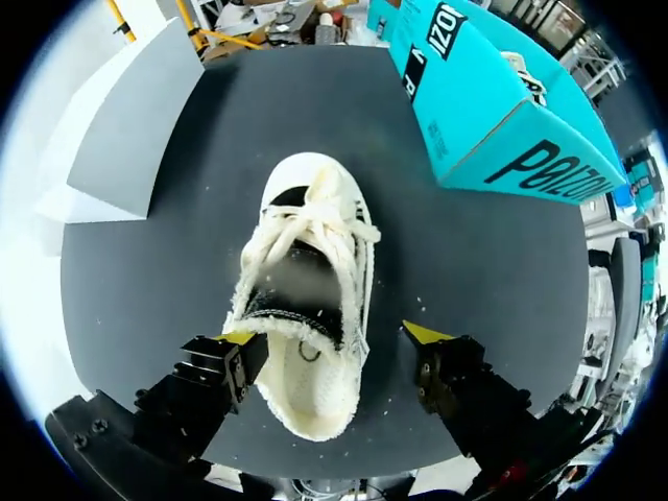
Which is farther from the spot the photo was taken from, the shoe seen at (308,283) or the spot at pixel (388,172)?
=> spot at pixel (388,172)
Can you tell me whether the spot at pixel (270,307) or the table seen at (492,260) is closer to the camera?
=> spot at pixel (270,307)
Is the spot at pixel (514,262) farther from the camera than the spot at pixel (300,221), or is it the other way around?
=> spot at pixel (514,262)
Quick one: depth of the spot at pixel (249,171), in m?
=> 0.224
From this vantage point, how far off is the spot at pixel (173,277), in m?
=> 0.206
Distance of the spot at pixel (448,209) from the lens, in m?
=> 0.223
